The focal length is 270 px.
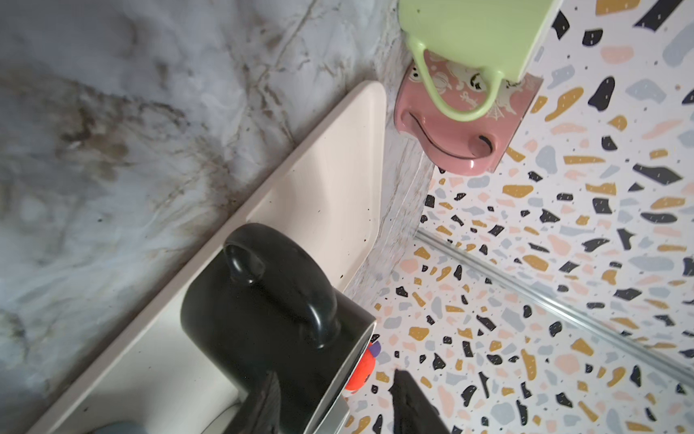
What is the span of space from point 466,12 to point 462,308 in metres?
0.836

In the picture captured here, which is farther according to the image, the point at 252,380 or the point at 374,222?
the point at 374,222

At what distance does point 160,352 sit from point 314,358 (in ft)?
0.332

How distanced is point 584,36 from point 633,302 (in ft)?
2.044

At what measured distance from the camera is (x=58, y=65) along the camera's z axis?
81 millimetres

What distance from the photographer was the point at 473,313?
2.816 feet

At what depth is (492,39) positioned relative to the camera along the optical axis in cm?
19.1

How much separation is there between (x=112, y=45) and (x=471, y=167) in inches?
9.51

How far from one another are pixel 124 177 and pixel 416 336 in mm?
873

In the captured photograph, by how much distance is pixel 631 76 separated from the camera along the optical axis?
0.400 meters

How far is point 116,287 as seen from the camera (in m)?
0.120

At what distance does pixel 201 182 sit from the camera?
0.137 metres

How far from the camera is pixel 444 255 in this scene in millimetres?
946

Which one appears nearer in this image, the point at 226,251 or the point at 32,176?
the point at 32,176

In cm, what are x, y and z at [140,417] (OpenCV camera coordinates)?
(-13.4, 12.2, 16.5)

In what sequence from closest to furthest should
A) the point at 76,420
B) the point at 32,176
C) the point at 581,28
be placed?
the point at 32,176
the point at 76,420
the point at 581,28

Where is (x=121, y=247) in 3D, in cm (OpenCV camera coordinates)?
(-9.9, 1.3, 11.6)

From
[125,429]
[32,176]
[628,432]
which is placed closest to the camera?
[32,176]

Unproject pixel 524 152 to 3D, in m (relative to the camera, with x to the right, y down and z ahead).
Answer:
(0.354, -0.118, 0.565)

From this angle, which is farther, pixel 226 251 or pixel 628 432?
pixel 628 432

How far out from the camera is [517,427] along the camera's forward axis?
0.726 m

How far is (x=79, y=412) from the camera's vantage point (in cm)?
12.6

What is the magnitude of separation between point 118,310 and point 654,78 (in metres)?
0.619
